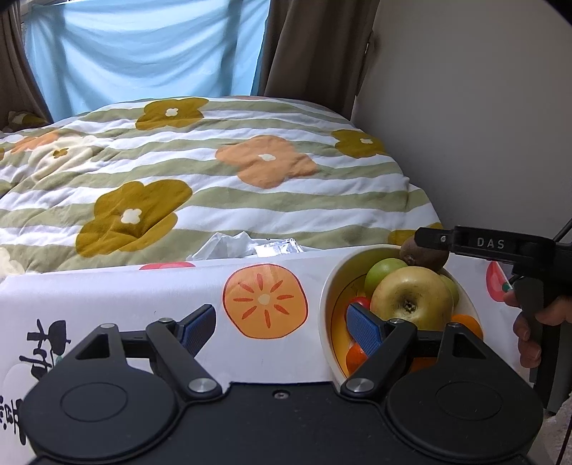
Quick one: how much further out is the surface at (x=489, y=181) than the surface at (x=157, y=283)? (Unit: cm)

About 41 cm.

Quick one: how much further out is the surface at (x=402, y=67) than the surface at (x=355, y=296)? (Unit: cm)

About 60 cm.

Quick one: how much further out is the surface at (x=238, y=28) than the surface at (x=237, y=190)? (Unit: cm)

About 36 cm.

